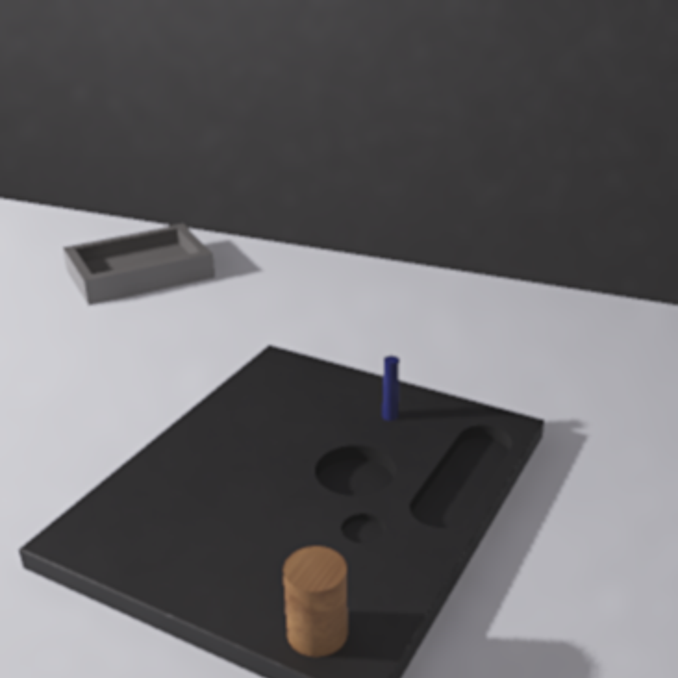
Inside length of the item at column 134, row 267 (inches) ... 3
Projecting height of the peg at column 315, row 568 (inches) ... 1
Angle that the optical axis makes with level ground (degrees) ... 30
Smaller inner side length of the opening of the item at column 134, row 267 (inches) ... 2
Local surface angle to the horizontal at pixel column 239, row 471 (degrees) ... 0
